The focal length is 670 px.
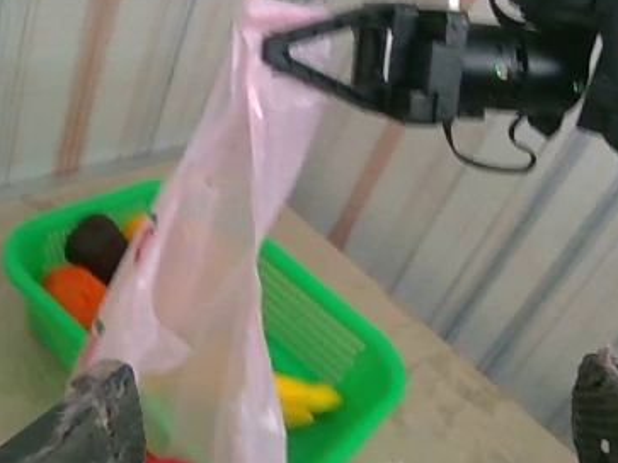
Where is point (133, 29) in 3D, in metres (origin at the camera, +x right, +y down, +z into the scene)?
(-0.226, -0.260, 0.843)

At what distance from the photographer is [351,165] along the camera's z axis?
1010 millimetres

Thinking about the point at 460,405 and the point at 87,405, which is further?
the point at 460,405

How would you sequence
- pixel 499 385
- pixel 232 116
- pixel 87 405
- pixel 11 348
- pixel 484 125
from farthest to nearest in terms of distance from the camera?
pixel 499 385
pixel 484 125
pixel 11 348
pixel 232 116
pixel 87 405

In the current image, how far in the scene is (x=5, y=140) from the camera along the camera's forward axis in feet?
2.666

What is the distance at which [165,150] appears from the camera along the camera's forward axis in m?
1.051

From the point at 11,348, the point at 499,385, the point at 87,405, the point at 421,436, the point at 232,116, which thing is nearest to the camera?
the point at 87,405

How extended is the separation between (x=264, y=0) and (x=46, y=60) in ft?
1.668

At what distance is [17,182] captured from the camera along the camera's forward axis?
868 mm

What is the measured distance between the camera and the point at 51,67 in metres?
0.788

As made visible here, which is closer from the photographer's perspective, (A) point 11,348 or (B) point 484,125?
(A) point 11,348

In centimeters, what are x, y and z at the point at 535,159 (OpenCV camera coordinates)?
(28.7, -9.2, 82.1)

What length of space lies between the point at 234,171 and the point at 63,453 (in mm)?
316

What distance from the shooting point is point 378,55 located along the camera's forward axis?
37.5cm

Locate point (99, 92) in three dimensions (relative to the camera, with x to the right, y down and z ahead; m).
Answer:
(-0.275, -0.183, 0.873)

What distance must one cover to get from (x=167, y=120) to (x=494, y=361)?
59.7 cm

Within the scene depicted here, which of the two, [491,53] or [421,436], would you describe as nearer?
[491,53]

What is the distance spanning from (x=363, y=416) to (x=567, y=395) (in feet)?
1.270

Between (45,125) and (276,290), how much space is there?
0.363m

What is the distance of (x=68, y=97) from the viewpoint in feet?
2.758

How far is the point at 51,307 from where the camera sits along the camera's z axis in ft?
1.943

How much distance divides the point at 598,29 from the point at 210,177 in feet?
0.804

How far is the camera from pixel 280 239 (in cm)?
95.7
